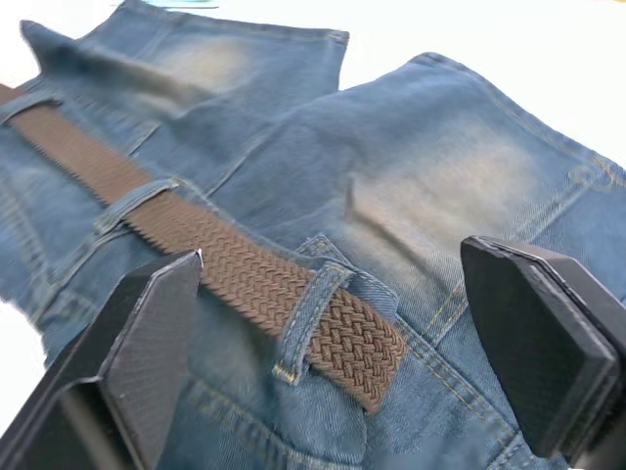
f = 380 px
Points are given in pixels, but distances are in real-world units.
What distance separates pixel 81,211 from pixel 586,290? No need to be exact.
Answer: As the crow flies, pixel 81,211 to pixel 586,290 is 25 cm.
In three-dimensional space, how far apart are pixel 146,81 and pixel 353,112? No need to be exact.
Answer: The vector from pixel 146,81 to pixel 353,112 has a length of 19 cm.
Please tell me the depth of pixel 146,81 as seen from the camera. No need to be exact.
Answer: Pixel 146,81 is at a depth of 34 cm.
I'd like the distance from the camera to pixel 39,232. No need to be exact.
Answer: The camera is separated from pixel 39,232 by 22 cm.
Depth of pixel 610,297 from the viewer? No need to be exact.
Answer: Looking through the camera, pixel 610,297 is about 7 cm away.
